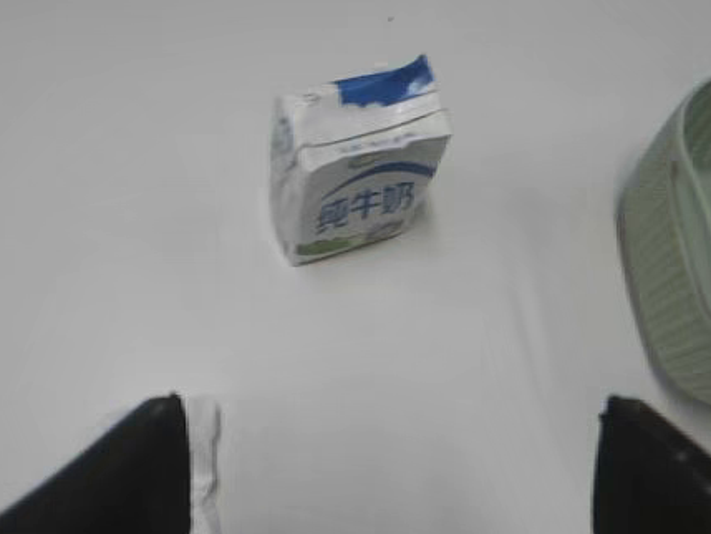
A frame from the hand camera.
| straight-line distance the surface at (322, 382) to the surface at (517, 15) | 24 centimetres |
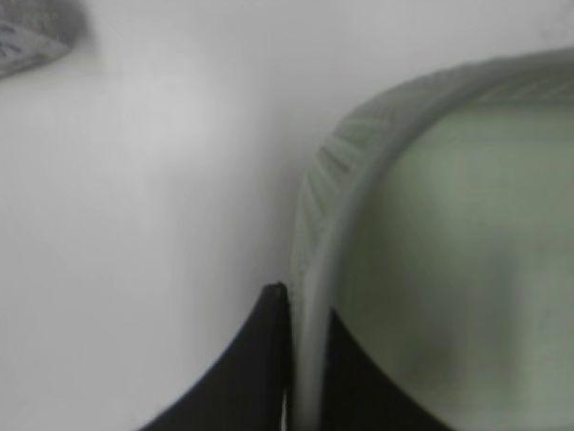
| straight-line distance the surface at (302, 146) to the surface at (237, 378) | 19 centimetres |
